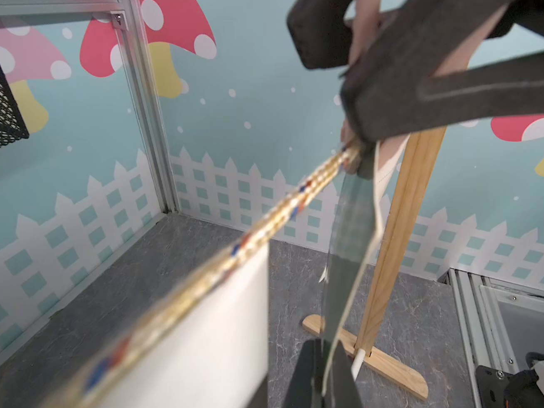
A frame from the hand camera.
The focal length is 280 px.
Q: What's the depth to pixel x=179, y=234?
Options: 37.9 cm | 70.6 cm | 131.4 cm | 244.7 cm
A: 70.6 cm
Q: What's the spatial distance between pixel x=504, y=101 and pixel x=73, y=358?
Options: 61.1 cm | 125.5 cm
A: 61.1 cm
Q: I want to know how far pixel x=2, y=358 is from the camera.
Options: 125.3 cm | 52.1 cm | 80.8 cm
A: 52.1 cm
